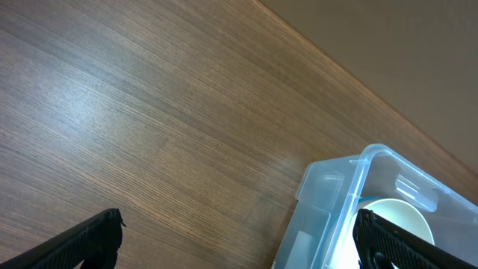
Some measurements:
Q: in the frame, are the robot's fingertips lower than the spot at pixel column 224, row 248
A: no
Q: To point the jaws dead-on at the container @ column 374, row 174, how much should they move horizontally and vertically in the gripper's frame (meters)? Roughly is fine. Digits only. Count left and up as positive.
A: [-0.19, -0.13]
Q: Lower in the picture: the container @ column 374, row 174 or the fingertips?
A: the fingertips
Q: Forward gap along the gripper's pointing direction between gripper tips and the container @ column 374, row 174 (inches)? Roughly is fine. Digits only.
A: 8
